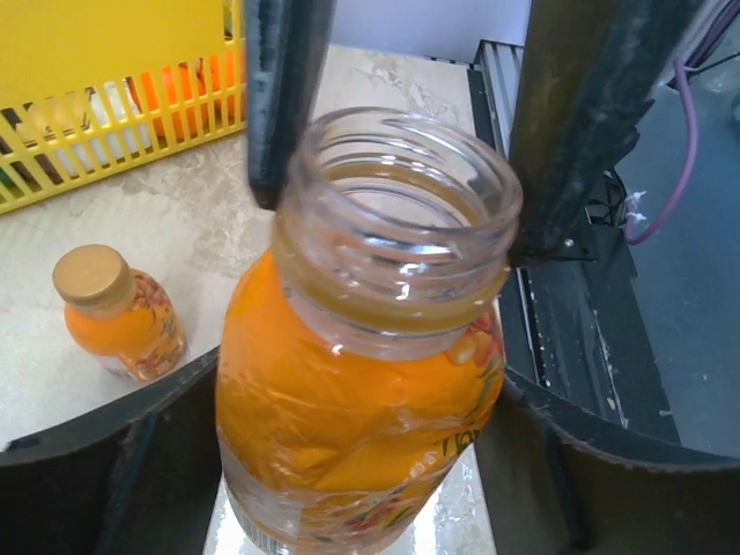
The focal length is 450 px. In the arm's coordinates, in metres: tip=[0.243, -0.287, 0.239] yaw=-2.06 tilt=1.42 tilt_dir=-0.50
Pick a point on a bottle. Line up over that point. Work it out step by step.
Bottle: pixel (361, 364)
Going straight down, the gripper lands at: (352, 355)
Gap right in the image ≈ -0.002 m
Gap up in the image ≈ -0.033 m
Image right, in the arm's axes = (cos(yaw), sin(yaw)) = (cos(-2.06), sin(-2.06)) = (-0.470, -0.883)
Image up, in the arm's axes = (-sin(yaw), cos(yaw)) = (0.883, -0.470)
Move = gap right * image right + gap up * image up = -0.002 * (-0.470, -0.883) + (-0.033) * (0.883, -0.470) = (-0.028, 0.017) m
New position = tip + move = (0.243, -0.287) + (-0.028, 0.017) = (0.215, -0.270) m
Distance to move = sqrt((-0.028)^2 + 0.017^2) = 0.033 m
Lined up before the move (within 0.02 m)? 0.033 >= 0.02, so no
